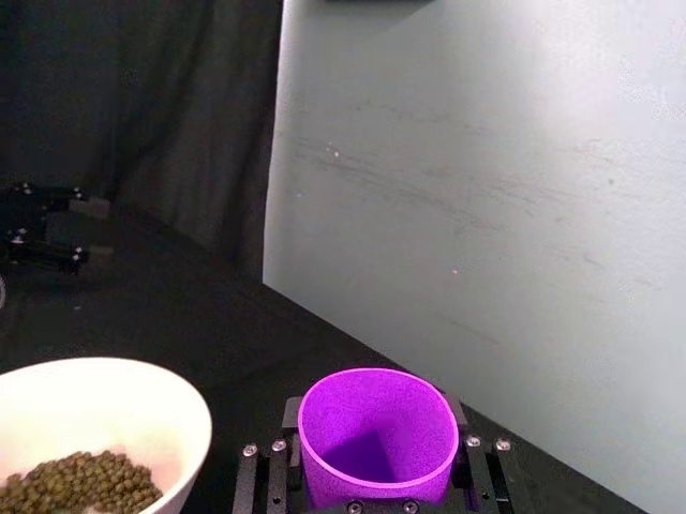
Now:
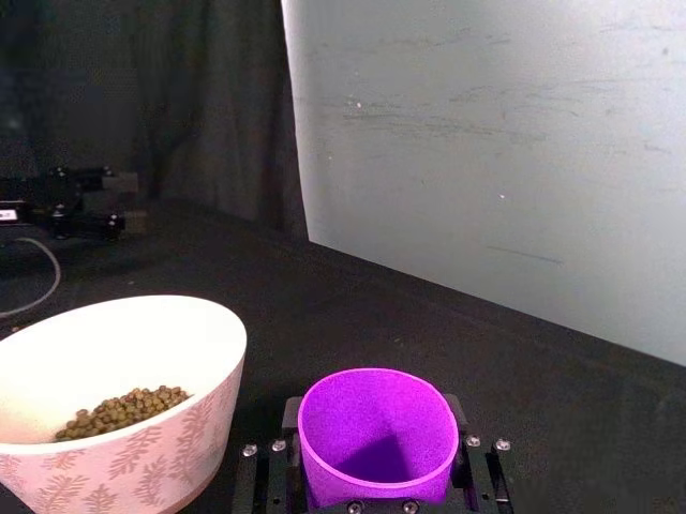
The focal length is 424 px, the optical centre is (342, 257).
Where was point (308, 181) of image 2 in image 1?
[272, 213]
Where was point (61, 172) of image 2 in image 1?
[27, 189]
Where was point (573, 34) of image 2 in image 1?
[540, 145]
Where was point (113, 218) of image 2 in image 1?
[77, 252]
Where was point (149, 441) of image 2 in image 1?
out of view
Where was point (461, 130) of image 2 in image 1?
[428, 202]
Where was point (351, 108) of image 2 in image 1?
[328, 155]
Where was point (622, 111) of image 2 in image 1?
[569, 222]
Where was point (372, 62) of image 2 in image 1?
[356, 119]
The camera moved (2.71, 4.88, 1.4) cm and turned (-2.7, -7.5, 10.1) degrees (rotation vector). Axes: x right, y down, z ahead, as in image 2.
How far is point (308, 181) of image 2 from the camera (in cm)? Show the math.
In image 1: (272, 213)
Lens distortion: small
Corrected for the turn = (272, 213) rotated by (2.7, 7.5, -10.1) degrees = (319, 202)
Parallax in y = 202 - 181 = 21 px
Pixels from centre = 202 - 257 = -55 px
Depth = (focal length * move down - pixels from centre * move ahead) / parallax = (424 * 4.88 - (-55) * 1.4) / 21 = (2069.12 - (-77)) / 21 = 2146.12 / 21 = 102.2 cm
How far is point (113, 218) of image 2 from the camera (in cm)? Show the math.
In image 1: (77, 252)
Lens distortion: small
Corrected for the turn = (77, 252) rotated by (2.7, 7.5, -10.1) degrees = (150, 272)
Parallax in y = 272 - 218 = 54 px
Pixels from centre = 272 - 257 = 15 px
Depth = (focal length * move down - pixels from centre * move ahead) / parallax = (424 * 4.88 - 15 * 1.4) / 54 = (2069.12 - 21) / 54 = 2048.12 / 54 = 37.9 cm
